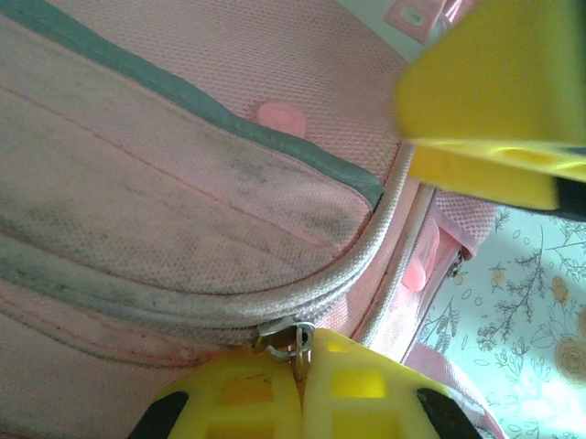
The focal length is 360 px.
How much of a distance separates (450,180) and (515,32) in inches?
3.05

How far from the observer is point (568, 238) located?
0.313 m

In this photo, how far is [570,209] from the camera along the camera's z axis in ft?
0.419

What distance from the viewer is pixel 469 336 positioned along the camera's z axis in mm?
249

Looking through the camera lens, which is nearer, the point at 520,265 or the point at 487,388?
the point at 487,388

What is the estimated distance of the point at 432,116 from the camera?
7.6cm

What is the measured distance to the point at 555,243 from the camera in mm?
305

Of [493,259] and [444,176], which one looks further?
[493,259]

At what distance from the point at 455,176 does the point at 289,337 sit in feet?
0.291

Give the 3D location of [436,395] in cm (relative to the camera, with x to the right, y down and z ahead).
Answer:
(2.4, 3.0, 6.1)

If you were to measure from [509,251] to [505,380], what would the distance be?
9.7cm

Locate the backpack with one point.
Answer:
(184, 137)

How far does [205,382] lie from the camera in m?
0.067

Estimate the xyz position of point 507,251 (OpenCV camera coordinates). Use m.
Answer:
(0.169, 0.025, 0.283)

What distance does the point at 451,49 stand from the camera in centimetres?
7.0

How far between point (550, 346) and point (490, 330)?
0.060 metres

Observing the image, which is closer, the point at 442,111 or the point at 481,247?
the point at 442,111

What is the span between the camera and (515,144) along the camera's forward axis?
0.210 ft
